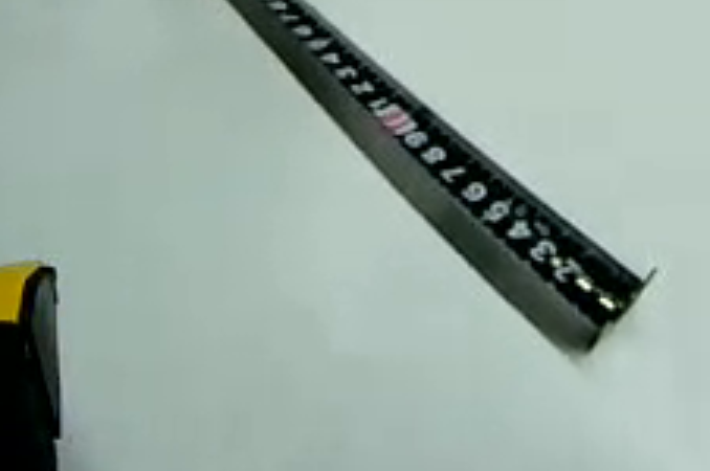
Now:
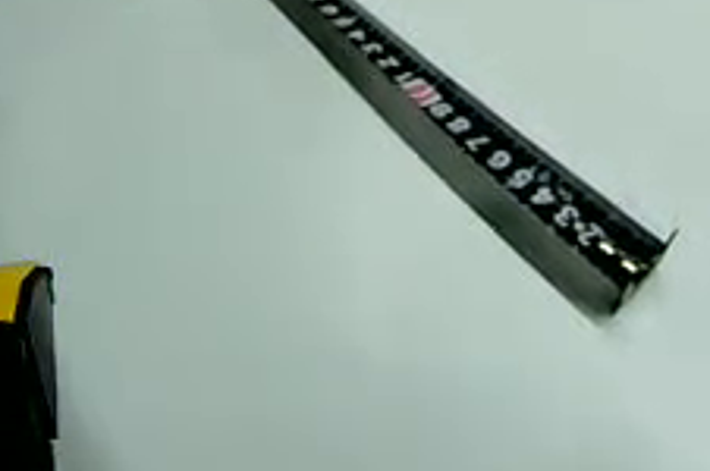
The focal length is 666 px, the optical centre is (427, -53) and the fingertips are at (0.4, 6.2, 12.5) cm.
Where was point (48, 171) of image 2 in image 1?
[16, 185]
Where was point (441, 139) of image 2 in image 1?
[416, 170]
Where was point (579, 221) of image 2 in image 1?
[556, 256]
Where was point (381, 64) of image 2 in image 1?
[355, 89]
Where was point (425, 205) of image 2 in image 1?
[400, 230]
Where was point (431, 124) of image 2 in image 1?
[406, 153]
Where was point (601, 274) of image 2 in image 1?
[578, 311]
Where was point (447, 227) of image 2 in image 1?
[422, 253]
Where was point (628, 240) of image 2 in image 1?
[606, 277]
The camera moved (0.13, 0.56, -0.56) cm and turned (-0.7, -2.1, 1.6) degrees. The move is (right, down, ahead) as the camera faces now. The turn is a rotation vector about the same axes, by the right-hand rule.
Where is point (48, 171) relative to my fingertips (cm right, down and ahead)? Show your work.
Same point in image 1: (16, 185)
Lens distortion: too large to triangulate
Depth ≈ 21.1 cm
Right of the camera ≈ -14.2 cm
Down from the camera ≈ 8.4 cm
From the fingertips = (right, down, depth) − fingertips = (-14.2, 8.4, 21.1) − (0.4, 6.2, 12.5) = (-14.6, 2.2, 8.6) cm
Between the fingers? no
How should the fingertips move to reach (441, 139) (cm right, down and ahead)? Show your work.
Same point in image 1: (416, 170)
Lens distortion: too large to triangulate
Depth ≈ 21.5 cm
Right of the camera ≈ 0.5 cm
Down from the camera ≈ 6.4 cm
From the fingertips = (right, down, depth) − fingertips = (0.5, 6.4, 21.5) − (0.4, 6.2, 12.5) = (0.1, 0.2, 9.0) cm
Between the fingers? no
